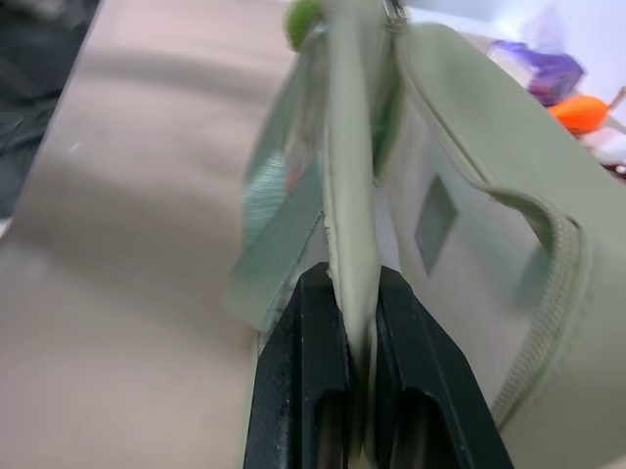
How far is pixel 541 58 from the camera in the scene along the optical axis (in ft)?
1.838

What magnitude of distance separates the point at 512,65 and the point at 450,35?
509 mm

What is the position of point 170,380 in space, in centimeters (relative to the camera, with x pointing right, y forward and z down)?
(-7.1, 19.7, 7.5)

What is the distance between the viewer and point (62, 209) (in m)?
0.263

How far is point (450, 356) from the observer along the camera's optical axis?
6.2cm

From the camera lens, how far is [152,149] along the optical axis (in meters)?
0.325

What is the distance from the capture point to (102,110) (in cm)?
35.1

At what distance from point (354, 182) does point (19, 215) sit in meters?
0.264

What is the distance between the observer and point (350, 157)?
0.087m

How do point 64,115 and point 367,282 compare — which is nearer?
point 367,282

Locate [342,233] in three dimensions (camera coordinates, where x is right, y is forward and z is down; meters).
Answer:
(0.007, 0.077, 0.000)

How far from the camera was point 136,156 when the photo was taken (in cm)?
31.5

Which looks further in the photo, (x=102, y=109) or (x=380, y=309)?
(x=102, y=109)

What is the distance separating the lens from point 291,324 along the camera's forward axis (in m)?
0.067

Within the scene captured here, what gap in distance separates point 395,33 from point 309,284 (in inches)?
4.38

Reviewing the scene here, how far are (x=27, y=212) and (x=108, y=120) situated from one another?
0.125 metres

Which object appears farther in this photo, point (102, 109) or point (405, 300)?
point (102, 109)

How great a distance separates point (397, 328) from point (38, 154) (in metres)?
0.334

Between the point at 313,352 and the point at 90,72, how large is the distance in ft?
1.456

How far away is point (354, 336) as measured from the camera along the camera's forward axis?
0.067 m

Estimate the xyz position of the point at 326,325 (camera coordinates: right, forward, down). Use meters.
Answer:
(0.003, 0.065, 0.015)
